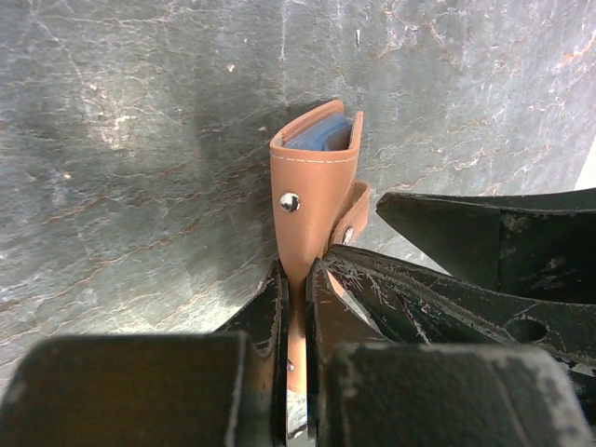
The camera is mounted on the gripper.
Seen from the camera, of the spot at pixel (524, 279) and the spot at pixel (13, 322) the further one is the spot at pixel (524, 279).
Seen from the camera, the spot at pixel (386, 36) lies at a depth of 171 mm.
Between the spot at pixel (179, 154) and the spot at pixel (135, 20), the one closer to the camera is the spot at pixel (135, 20).
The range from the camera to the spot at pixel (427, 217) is 164 mm.
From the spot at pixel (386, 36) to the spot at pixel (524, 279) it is 125 mm.
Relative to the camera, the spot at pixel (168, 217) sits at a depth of 131 mm.
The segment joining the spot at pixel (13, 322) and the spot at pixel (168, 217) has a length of 55 mm.
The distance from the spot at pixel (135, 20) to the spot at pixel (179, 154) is 41 mm.
